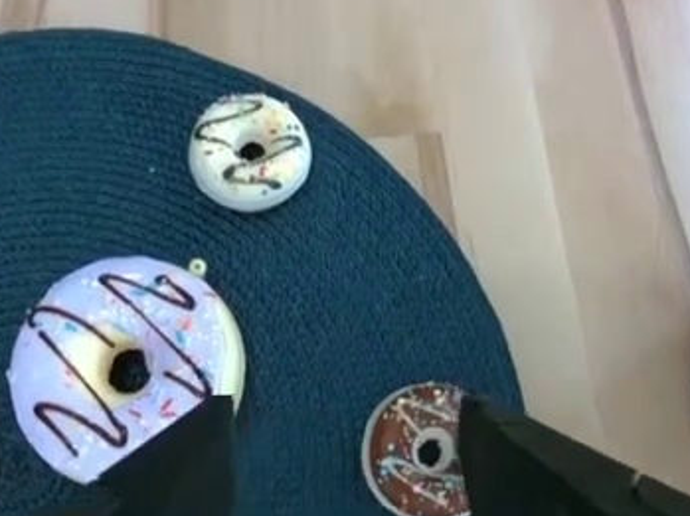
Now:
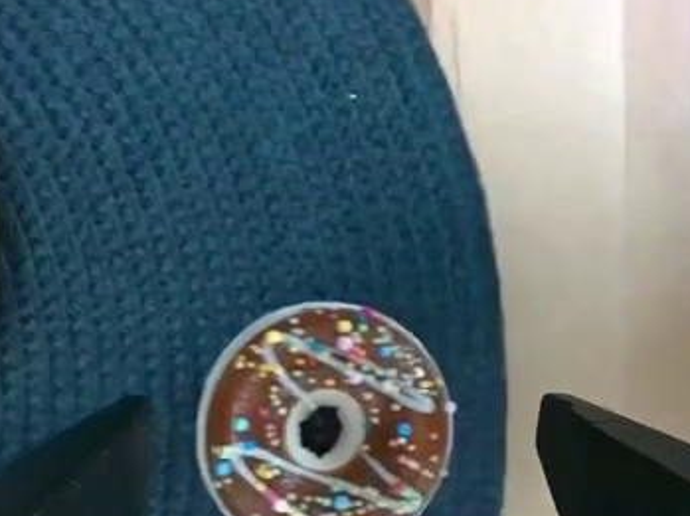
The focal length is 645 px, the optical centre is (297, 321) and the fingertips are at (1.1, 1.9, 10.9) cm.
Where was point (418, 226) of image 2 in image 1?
[466, 342]
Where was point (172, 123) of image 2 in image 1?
[326, 299]
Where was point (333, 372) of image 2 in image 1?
[434, 416]
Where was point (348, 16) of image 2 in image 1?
[413, 237]
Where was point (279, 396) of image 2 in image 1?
[408, 431]
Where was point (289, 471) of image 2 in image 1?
[417, 471]
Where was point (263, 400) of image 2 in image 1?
[400, 434]
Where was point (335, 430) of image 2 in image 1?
[437, 452]
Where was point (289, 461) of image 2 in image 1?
[416, 467]
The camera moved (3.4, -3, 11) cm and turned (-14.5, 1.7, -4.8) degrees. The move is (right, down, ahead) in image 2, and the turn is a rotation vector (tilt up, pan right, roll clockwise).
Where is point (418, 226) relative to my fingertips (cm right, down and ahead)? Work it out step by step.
In image 1: (466, 342)
Lens distortion: small
Corrected for the turn = (466, 342) rotated by (14.5, -1.7, 4.8) degrees = (454, 191)
Disparity in x = 454 − 418 = 36 px
Pixels from centre = 454 − 297 = 157 px
Depth = (focal length × move right − pixels from centre × move ahead) ÷ disparity = (645 × 3.4 − 157 × 11) ÷ 36 = (2193 − 1727) ÷ 36 = 466 ÷ 36 = 12.9 cm
Right of the camera = (x − centre x) × depth ÷ focal length = (418 − 297) × 12.9 ÷ 645 = 2.4 cm
Down from the camera = (y − centre y) × depth ÷ focal length = (226 − 321) × 12.9 ÷ 645 = -1.9 cm
From the fingertips = (right, down, depth) − fingertips = (2.4, -1.9, 12.9) − (1.1, 1.9, 10.9) = (1.3, -3.8, 2.0) cm
Is that point where the fingertips would close? no
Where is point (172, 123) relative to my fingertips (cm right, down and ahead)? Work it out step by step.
In image 1: (326, 299)
Lens distortion: small
Corrected for the turn = (326, 299) rotated by (14.5, -1.7, 4.8) degrees = (316, 133)
Disparity in x = 316 − 172 = 144 px
Pixels from centre = 316 − 297 = 19 px
Depth = (focal length × move right − pixels from centre × move ahead) ÷ disparity = (645 × 3.4 − 19 × 11) ÷ 144 = (2193 − 209) ÷ 144 = 1984 ÷ 144 = 13.8 cm
Right of the camera = (x − centre x) × depth ÷ focal length = (172 − 297) × 13.8 ÷ 645 = -2.7 cm
Down from the camera = (y − centre y) × depth ÷ focal length = (123 − 321) × 13.8 ÷ 645 = -4.2 cm
From the fingertips = (right, down, depth) − fingertips = (-2.7, -4.2, 13.8) − (1.1, 1.9, 10.9) = (-3.8, -6.1, 2.9) cm
Is that point where the fingertips would close? no
